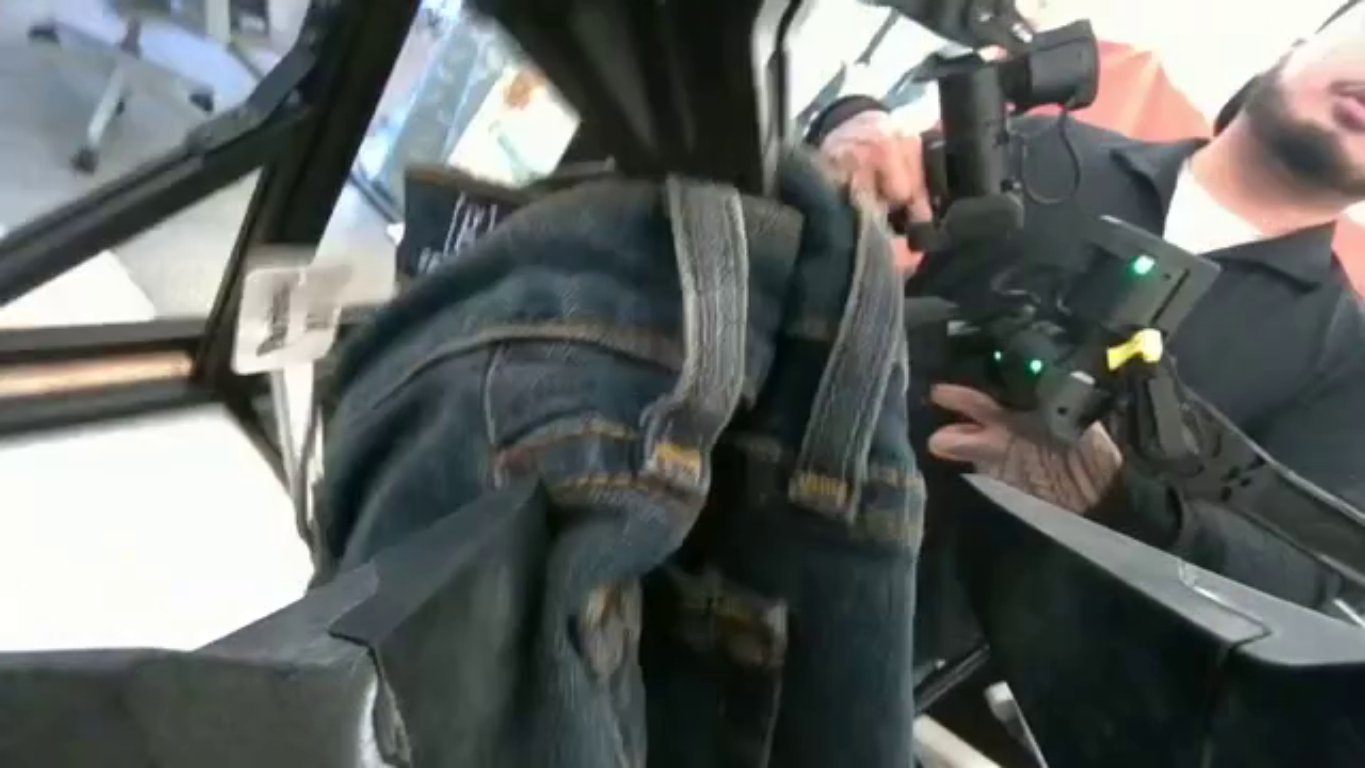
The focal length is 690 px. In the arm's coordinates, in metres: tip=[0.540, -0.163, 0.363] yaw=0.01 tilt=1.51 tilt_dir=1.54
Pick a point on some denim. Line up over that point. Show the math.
Denim: at (643, 355)
Going straight down, the gripper lands: below the image
Offset right in the image: about -0.027 m
Offset up in the image: about 0.011 m
Image right, in the arm's axes = (cos(yaw), sin(yaw)) = (cos(0.01), sin(0.01)) = (1.000, 0.010)
Image up, in the arm's axes = (-sin(yaw), cos(yaw)) = (-0.010, 1.000)
Move = offset right * image right + offset up * image up = -0.027 * (1.000, 0.010) + 0.011 * (-0.010, 1.000) = (-0.027, 0.011) m
Goal = tip + move = (0.540, -0.163) + (-0.027, 0.011) = (0.513, -0.152) m
Length of the move = sqrt((-0.027)^2 + 0.011^2) = 0.029 m
Lined up to begin with (within 0.02 m)? 0.029 >= 0.02, so no
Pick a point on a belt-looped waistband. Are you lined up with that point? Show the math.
Belt-looped waistband: at (685, 419)
Going straight down, the gripper lands: below the image
Offset right in the image: about -0.017 m
Offset up in the image: about 0.003 m
Image right, in the arm's axes = (cos(yaw), sin(yaw)) = (cos(0.01), sin(0.01)) = (1.000, 0.010)
Image up, in the arm's axes = (-sin(yaw), cos(yaw)) = (-0.010, 1.000)
Move = offset right * image right + offset up * image up = -0.017 * (1.000, 0.010) + 0.003 * (-0.010, 1.000) = (-0.017, 0.003) m
Goal = tip + move = (0.540, -0.163) + (-0.017, 0.003) = (0.523, -0.160) m
Length of the move = sqrt((-0.017)^2 + 0.003^2) = 0.017 m
Lined up (within 0.02 m)? 0.017 < 0.02, so yes
